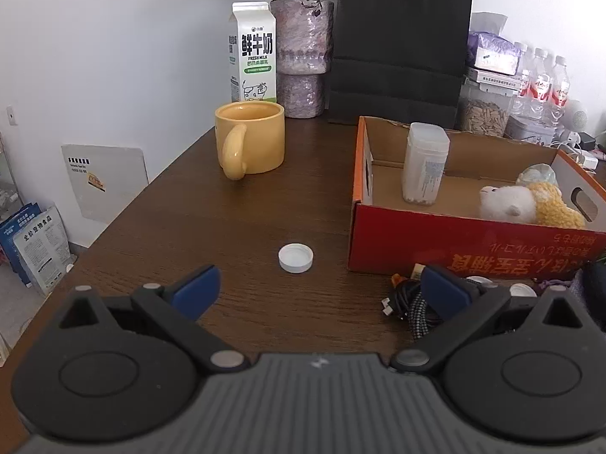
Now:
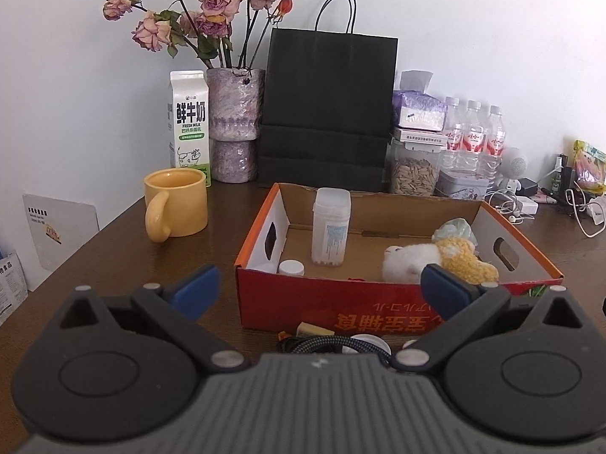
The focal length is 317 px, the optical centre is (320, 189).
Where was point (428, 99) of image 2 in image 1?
[502, 42]
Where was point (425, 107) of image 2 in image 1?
[500, 50]
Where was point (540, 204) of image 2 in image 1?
[599, 160]
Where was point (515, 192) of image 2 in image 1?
[575, 145]
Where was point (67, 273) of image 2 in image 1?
[130, 220]
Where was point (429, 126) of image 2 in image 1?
[503, 69]
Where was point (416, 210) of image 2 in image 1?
[498, 152]
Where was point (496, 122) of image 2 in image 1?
[561, 72]
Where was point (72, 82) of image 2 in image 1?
[114, 25]
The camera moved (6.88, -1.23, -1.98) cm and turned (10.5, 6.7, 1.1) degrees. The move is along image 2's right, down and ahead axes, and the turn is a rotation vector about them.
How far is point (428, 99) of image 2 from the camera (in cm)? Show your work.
Match in image 1: (502, 42)
Lens distortion: too large to triangulate
Depth by eye ≈ 57.8 cm
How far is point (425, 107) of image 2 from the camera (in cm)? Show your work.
Match in image 1: (500, 50)
Lens distortion: too large to triangulate
Depth by eye ≈ 58.1 cm
